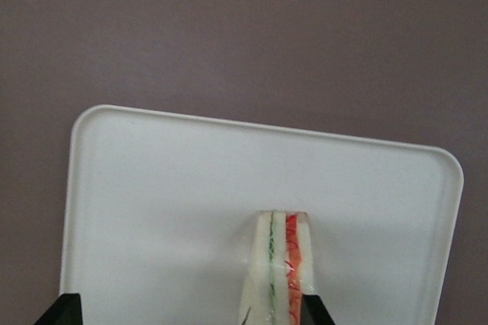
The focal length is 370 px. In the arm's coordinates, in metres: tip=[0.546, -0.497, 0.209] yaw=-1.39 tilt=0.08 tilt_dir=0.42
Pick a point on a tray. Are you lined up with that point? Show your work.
Tray: at (153, 224)
Where the gripper would land: (212, 215)
Gap right in the image ≈ -0.059 m
Gap up in the image ≈ -0.008 m
Image right, in the arm's axes = (cos(yaw), sin(yaw)) = (cos(-1.39), sin(-1.39)) = (0.180, -0.984)
Image up, in the arm's axes = (-sin(yaw), cos(yaw)) = (0.984, 0.180)
Move = gap right · image right + gap up · image up = -0.059 · (0.180, -0.984) + (-0.008) · (0.984, 0.180) = (-0.018, 0.057) m
Goal = tip + move = (0.546, -0.497) + (-0.018, 0.057) = (0.528, -0.440) m
Distance to move = √((-0.018)² + 0.057²) = 0.060 m
Lined up (within 0.02 m)? 0.060 ≥ 0.02, so no
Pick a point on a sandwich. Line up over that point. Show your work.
Sandwich: at (276, 303)
Where the gripper would land: (212, 215)
Gap right in the image ≈ 0.054 m
Gap up in the image ≈ -0.064 m
Image right, in the arm's axes = (cos(yaw), sin(yaw)) = (cos(-1.39), sin(-1.39)) = (0.180, -0.984)
Image up, in the arm's axes = (-sin(yaw), cos(yaw)) = (0.984, 0.180)
Move = gap right · image right + gap up · image up = 0.054 · (0.180, -0.984) + (-0.064) · (0.984, 0.180) = (-0.053, -0.065) m
Goal = tip + move = (0.546, -0.497) + (-0.053, -0.065) = (0.493, -0.562) m
Distance to move = √((-0.053)² + (-0.065)²) = 0.084 m
Lined up before the move (within 0.02 m)? 0.084 ≥ 0.02, so no
